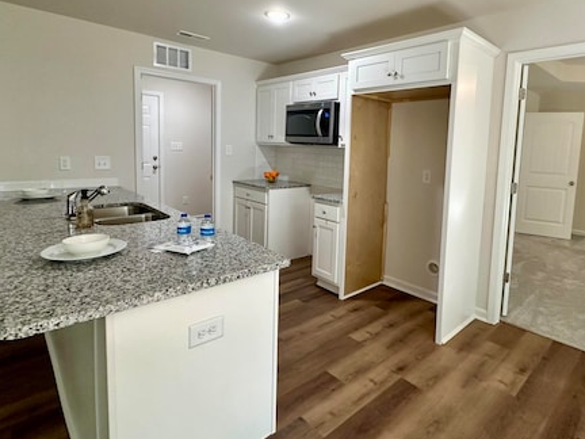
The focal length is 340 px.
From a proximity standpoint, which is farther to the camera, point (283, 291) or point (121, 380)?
point (283, 291)

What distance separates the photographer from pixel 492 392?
1.95 meters

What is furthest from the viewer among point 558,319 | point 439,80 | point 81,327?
point 558,319

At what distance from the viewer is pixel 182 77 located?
376 centimetres

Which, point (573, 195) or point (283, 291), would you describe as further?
point (573, 195)

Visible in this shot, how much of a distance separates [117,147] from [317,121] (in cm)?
198

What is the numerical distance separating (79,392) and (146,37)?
318 cm

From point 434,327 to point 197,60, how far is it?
360 cm

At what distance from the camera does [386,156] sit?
3204mm

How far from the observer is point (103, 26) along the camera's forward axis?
3.20 metres

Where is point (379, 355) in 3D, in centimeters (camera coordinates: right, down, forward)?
(61, 88, 233)

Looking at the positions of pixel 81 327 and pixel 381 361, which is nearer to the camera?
pixel 81 327

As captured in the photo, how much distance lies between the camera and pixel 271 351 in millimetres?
1512

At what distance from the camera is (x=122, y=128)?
3.49 meters

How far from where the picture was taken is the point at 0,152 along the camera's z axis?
120 inches

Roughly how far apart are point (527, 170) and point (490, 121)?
361cm

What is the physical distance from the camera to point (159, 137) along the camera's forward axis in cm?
543

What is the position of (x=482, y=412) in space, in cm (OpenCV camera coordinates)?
(102, 100, 182)

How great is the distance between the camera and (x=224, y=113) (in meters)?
4.10

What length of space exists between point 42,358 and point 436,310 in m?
2.70

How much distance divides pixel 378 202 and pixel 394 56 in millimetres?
1413

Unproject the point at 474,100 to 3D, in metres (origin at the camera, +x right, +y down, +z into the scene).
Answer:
(1.33, -0.86, 2.21)

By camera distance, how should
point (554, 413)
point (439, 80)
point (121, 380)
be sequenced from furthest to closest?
point (439, 80) → point (554, 413) → point (121, 380)
